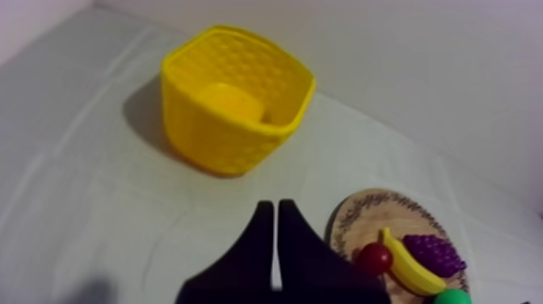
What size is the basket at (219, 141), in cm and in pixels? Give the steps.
True span ≈ 18.5 cm
Opposite edges: (166, 56), (285, 140)
Span in pixels = √((285 - 166)² + (140 - 56)²) = 146 px
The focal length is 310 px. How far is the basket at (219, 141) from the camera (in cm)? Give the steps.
Distance from the camera = focal length · true span / span in pixels = 310 · 18.5 / 146 = 39.3 cm
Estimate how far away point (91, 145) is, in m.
0.379
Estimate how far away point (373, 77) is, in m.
0.688
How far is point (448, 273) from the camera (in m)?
0.438
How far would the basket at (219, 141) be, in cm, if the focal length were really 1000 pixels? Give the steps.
Distance from the camera = focal length · true span / span in pixels = 1000 · 18.5 / 146 = 126.7 cm
